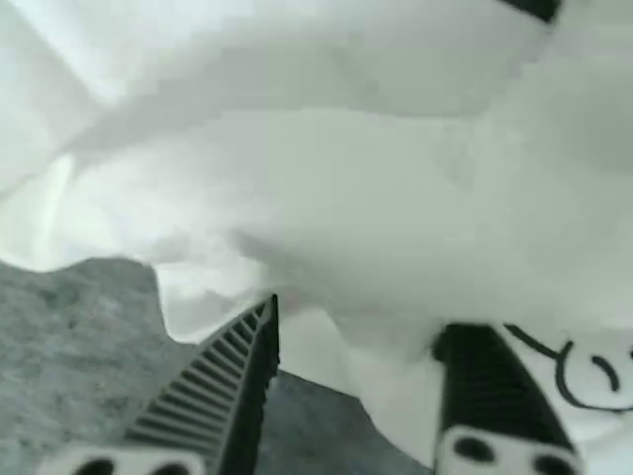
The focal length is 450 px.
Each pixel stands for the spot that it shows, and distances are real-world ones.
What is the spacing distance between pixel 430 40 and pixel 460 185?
34 mm

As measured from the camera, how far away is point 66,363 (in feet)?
0.51

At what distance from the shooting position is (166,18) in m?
0.10

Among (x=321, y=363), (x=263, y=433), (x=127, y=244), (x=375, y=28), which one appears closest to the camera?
(x=375, y=28)

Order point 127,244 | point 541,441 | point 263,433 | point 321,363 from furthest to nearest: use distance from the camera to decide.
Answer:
1. point 263,433
2. point 321,363
3. point 127,244
4. point 541,441

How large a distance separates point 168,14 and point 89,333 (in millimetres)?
104

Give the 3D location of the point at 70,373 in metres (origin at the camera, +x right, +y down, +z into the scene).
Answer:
(-0.086, 0.048, 0.158)

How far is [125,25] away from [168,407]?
0.08 meters

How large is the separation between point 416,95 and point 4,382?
0.561 feet

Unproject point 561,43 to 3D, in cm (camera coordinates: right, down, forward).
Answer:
(5.4, -4.3, 9.8)

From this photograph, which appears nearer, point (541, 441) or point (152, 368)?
point (541, 441)

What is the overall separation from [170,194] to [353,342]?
0.222 ft

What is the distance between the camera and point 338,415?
16.6cm

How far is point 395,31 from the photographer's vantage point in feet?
0.33

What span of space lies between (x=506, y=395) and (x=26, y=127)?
128 millimetres

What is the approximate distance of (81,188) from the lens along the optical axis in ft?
0.37

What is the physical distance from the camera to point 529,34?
0.326ft

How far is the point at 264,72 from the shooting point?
10.1 cm

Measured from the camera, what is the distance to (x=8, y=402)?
16.7 centimetres

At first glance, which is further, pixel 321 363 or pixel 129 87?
pixel 321 363

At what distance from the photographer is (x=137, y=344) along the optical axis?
0.495 ft

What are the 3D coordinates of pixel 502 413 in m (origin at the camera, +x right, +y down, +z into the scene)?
(0.036, 0.033, 0.085)
